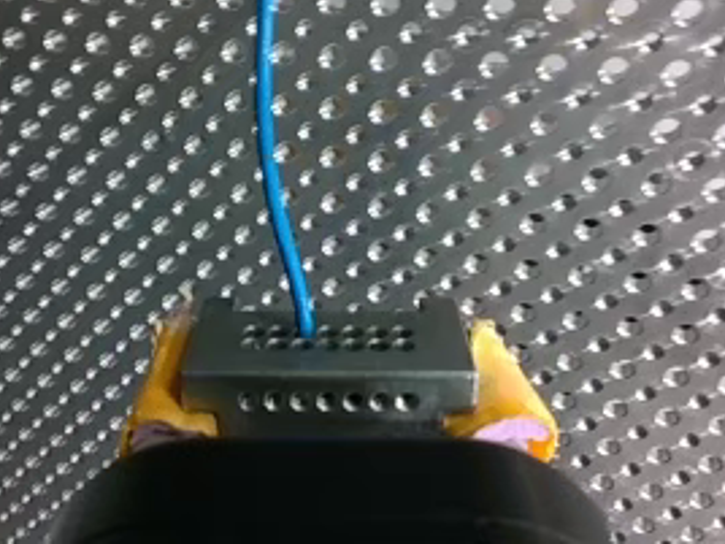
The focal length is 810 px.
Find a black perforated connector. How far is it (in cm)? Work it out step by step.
Location: (328, 345)
Edge pixels: (180, 367), (474, 370)
Span in pixels = √((474 − 180)² + (370 − 367)²) = 294 px
True span ≈ 4.1 cm
Depth = focal length × true span / span in pixels = 810 × 4.1 / 294 = 11.3 cm
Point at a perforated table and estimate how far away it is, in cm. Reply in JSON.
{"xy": [615, 166], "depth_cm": 29.4}
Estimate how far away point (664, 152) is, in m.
0.286
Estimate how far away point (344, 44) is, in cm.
30.3
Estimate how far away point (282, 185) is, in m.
0.338
